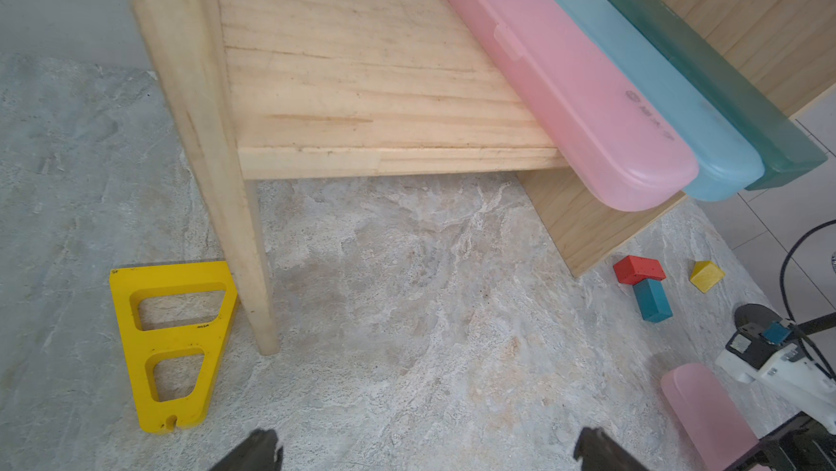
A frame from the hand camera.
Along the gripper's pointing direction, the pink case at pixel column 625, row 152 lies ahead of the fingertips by 3.9 inches.
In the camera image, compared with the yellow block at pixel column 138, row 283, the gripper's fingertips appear lower.
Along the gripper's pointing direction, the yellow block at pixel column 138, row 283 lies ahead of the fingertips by 6.4 inches.
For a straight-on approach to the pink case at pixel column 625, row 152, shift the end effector 3.8 inches to the right and 2.4 inches up.
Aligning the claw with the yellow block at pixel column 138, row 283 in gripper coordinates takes 9.3 inches to the left and 1.8 inches down.
